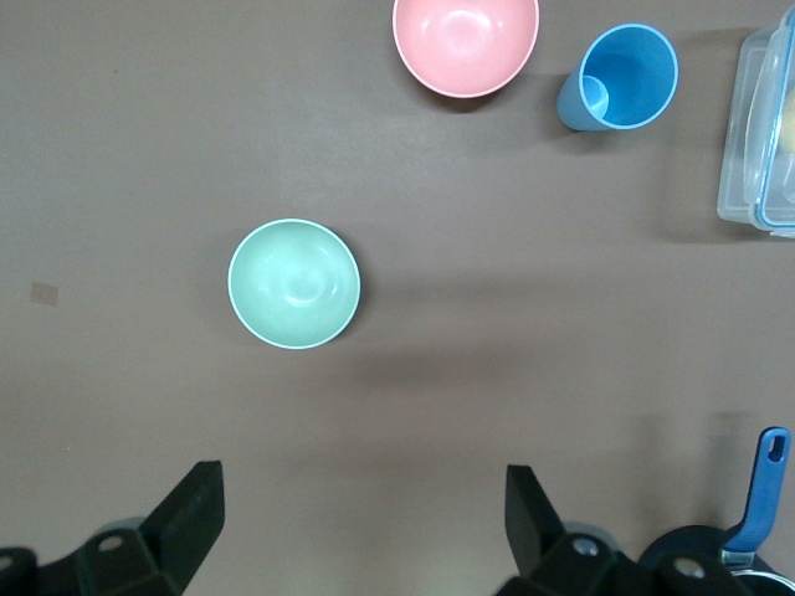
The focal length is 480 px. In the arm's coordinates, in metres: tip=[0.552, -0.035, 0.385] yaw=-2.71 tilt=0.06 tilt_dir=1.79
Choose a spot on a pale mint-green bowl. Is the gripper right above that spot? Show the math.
Pale mint-green bowl: at (293, 273)
Spot straight below the gripper: (391, 294)
Gap right in the picture ~ -0.108 m
Gap up in the picture ~ 0.026 m
Picture right, in the arm's axes = (cos(yaw), sin(yaw)) = (cos(-2.71), sin(-2.71)) = (-0.908, -0.418)
Picture up, in the arm's axes = (-sin(yaw), cos(yaw)) = (0.418, -0.908)
Move = gap right * picture right + gap up * picture up = -0.108 * (-0.908, -0.418) + 0.026 * (0.418, -0.908) = (0.109, 0.022) m
Target = tip + move = (0.552, -0.035) + (0.109, 0.022) = (0.661, -0.013) m
Distance to move = sqrt(0.109**2 + 0.022**2) = 0.111 m
Lined up (within 0.02 m)? 0.111 >= 0.02, so no
